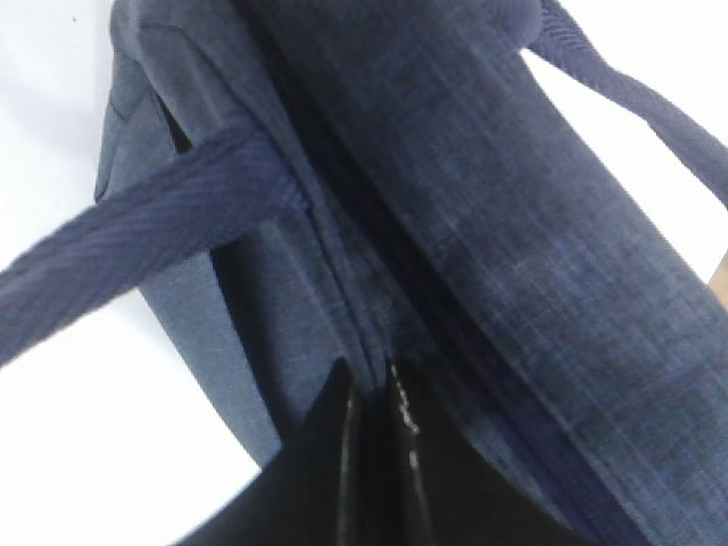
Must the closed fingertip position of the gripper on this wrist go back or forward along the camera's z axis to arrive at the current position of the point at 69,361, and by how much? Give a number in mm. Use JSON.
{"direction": "forward", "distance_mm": 155}

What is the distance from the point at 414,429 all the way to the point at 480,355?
0.078ft

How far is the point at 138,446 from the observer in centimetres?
27.9

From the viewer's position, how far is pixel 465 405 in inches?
4.31

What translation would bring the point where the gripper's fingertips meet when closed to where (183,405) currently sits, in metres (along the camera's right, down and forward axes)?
(-0.094, 0.045, 0.164)

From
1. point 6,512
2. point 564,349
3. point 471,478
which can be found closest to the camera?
point 471,478

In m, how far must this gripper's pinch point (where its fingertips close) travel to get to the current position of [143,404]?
0.200

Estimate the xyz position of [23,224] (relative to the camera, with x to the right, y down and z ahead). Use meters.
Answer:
(-0.162, -0.014, 0.269)

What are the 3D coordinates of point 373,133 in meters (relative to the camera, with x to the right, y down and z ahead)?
(0.002, -0.023, 0.109)

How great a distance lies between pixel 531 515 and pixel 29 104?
292 millimetres

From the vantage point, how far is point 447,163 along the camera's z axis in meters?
0.106

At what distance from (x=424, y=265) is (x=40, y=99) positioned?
0.808 ft

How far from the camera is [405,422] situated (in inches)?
3.63

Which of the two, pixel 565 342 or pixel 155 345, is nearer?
pixel 565 342

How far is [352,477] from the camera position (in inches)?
3.27

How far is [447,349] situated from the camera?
10.9 cm

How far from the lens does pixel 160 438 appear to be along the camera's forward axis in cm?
28.2

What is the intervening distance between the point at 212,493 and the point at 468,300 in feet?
0.761

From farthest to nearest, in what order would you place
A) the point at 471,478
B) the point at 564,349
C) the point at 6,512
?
the point at 6,512, the point at 564,349, the point at 471,478

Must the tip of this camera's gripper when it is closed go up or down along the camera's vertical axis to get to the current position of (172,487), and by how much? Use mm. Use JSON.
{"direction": "down", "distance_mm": 84}

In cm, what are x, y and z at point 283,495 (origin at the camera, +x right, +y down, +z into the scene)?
(-1.0, 3.0, 7.1)

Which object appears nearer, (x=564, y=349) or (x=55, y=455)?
(x=564, y=349)

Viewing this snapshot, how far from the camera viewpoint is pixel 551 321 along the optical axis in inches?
4.09

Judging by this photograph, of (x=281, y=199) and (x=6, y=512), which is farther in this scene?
(x=6, y=512)

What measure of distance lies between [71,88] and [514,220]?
0.825 feet

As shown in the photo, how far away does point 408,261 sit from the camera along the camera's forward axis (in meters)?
0.110

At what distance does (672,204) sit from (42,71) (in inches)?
14.62
